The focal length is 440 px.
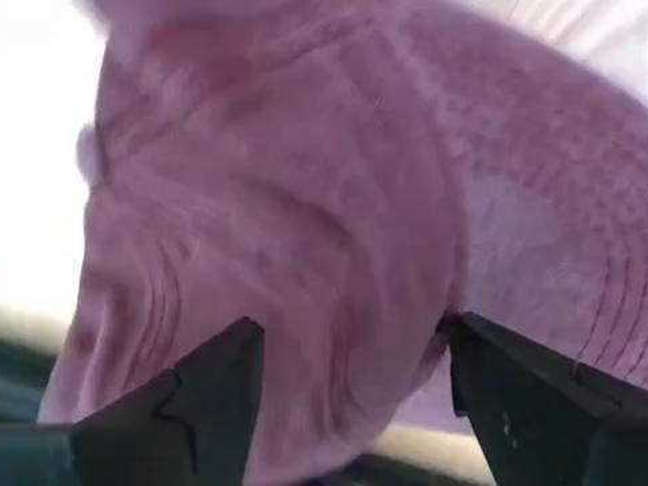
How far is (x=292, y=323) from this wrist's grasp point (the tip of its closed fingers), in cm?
1.5

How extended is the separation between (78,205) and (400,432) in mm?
168

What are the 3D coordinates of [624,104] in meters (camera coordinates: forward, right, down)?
(0.098, 0.067, -0.031)

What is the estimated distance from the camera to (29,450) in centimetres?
3.4

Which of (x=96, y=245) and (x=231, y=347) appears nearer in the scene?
(x=231, y=347)

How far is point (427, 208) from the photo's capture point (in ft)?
0.334

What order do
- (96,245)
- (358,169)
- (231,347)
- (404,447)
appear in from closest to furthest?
(231,347) < (358,169) < (96,245) < (404,447)

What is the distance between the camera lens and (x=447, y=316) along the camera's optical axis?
10.7cm

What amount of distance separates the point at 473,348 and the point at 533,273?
2.8cm

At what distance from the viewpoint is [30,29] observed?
11.6 cm

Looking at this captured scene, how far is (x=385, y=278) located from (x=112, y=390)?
83mm

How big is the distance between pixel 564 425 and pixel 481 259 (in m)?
0.047

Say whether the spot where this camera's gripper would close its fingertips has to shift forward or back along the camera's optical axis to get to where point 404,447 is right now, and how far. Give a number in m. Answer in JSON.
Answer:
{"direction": "forward", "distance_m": 0.103}

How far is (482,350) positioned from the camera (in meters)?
0.087

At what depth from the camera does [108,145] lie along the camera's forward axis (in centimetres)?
12.0

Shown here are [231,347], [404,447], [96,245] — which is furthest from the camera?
[404,447]

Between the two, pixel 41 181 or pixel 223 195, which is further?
pixel 41 181

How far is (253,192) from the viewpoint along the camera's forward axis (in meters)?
0.109

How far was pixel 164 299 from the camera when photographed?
0.396 feet

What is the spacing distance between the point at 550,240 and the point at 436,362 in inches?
1.56

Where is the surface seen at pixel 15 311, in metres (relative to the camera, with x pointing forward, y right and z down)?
(0.174, -0.126, 0.028)

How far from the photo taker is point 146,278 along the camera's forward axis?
121 millimetres

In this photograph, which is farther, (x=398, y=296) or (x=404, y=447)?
(x=404, y=447)

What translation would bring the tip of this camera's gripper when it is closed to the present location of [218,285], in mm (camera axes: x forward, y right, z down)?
(7, -36, -9)

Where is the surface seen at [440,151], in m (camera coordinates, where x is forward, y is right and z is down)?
(0.101, 0.027, -0.021)

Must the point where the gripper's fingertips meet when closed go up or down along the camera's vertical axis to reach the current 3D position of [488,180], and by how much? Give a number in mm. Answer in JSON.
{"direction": "up", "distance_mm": 35}
